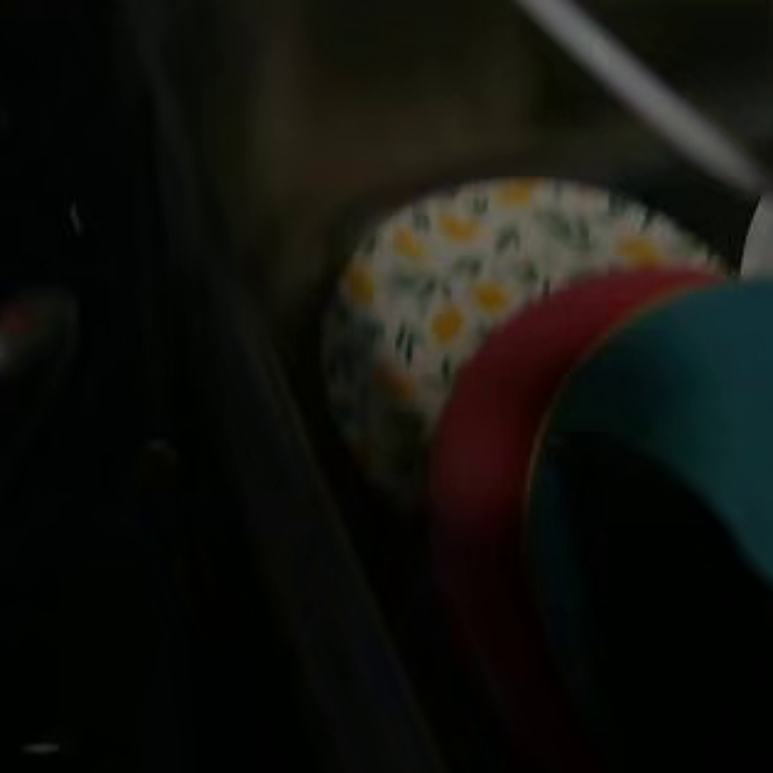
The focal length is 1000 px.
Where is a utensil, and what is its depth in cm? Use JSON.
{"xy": [467, 256], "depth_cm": 44.4}
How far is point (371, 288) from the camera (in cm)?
44.8
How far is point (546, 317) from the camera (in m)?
0.396
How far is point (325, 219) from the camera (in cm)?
45.0
